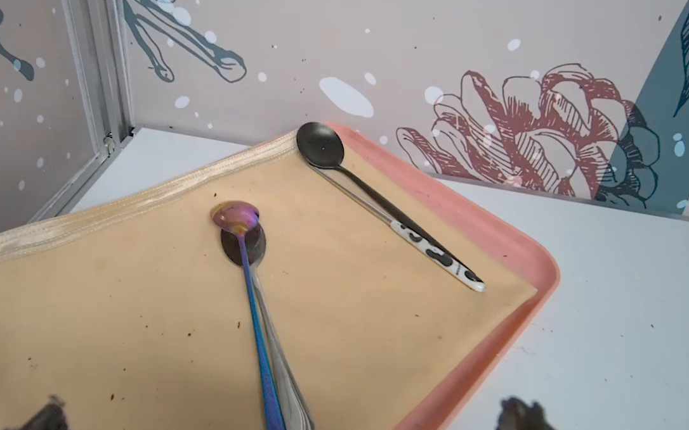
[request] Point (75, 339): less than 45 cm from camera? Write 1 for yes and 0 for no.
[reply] 1
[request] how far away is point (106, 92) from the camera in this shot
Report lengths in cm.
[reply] 44.4 cm
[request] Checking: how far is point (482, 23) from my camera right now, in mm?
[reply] 430 mm
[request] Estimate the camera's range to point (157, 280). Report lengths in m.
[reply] 0.299 m
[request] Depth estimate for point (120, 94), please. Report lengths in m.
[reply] 0.461 m
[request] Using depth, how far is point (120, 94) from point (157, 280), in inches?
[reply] 10.8 in
